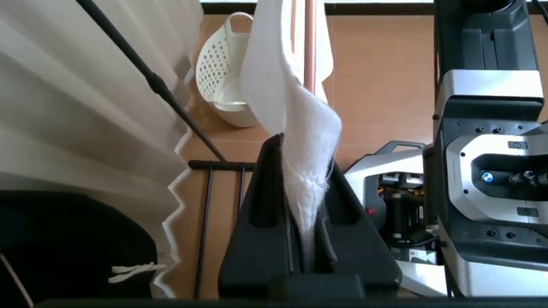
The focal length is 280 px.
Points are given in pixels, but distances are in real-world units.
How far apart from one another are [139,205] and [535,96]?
3.619ft

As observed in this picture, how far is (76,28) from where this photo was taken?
670 mm

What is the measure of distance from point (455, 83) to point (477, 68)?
47 millimetres

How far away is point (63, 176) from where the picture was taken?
2.225 feet

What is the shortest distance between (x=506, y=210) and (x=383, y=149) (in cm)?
73.0

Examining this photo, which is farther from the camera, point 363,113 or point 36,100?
point 363,113

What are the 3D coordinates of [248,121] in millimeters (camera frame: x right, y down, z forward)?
(-107, -157, 1328)

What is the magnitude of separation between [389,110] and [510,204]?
3.387ft

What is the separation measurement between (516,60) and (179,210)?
4.318ft

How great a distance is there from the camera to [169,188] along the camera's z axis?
134.3 centimetres

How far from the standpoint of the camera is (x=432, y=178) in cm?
52.6

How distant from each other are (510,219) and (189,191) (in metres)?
1.239

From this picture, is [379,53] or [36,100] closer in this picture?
[36,100]

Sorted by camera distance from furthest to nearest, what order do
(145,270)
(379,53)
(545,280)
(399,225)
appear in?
1. (379,53)
2. (399,225)
3. (145,270)
4. (545,280)

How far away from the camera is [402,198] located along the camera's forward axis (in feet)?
3.555

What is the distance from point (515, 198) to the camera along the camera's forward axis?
1.372 feet

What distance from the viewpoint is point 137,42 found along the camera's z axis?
2.973 ft

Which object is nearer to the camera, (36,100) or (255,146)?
(36,100)

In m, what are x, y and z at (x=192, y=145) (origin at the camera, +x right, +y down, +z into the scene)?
(-0.409, -0.047, 1.443)

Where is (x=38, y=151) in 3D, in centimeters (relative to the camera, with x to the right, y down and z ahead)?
(-51.8, -0.5, 61.2)

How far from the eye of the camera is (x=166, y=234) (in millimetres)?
1289

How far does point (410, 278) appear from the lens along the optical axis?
99.3 centimetres

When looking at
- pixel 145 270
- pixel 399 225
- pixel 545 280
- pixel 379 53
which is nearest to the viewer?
pixel 545 280
